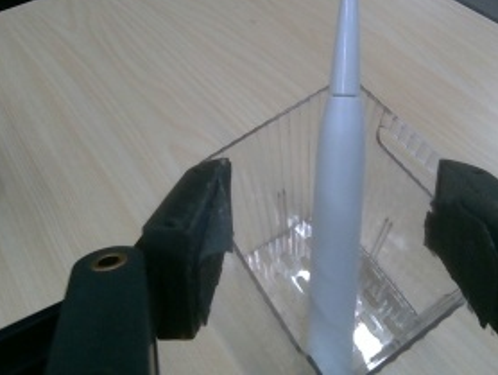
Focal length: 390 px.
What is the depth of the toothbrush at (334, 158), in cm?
18.3
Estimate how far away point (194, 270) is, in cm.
6.9
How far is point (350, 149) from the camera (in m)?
0.181
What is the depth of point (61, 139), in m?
0.317
